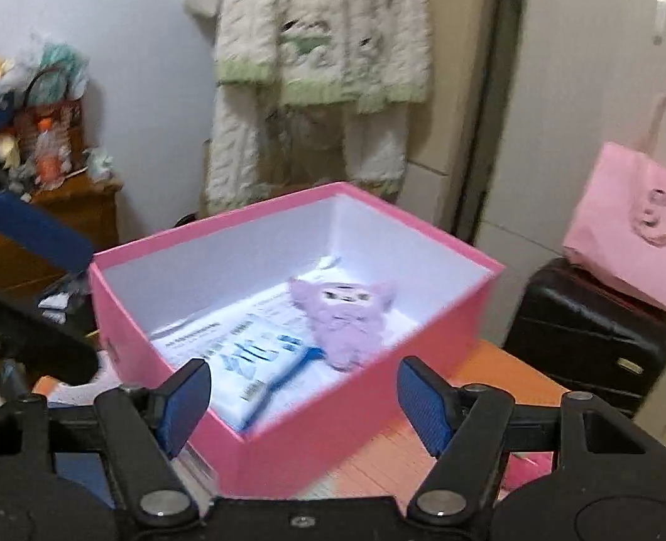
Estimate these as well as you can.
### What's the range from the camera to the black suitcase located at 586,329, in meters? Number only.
0.804

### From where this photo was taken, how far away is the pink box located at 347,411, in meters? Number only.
0.280

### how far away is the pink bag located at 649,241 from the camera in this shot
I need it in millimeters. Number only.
752

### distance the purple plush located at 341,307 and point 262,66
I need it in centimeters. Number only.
63.7

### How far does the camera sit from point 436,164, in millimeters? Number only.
1274

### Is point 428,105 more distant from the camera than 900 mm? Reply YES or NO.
YES

